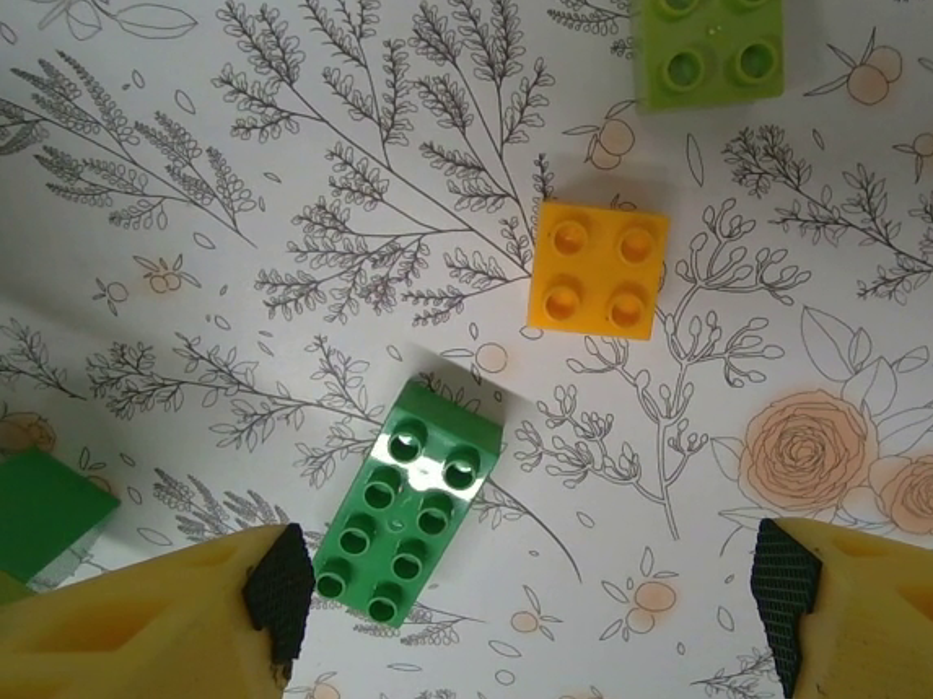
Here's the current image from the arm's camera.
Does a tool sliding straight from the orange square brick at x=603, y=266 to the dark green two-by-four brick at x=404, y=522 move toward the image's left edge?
yes
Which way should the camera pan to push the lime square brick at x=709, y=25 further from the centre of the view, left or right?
left
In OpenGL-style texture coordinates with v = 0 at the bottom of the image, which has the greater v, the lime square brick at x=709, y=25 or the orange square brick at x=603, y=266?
the lime square brick
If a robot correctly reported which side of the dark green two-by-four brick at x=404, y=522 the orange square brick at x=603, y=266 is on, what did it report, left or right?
right
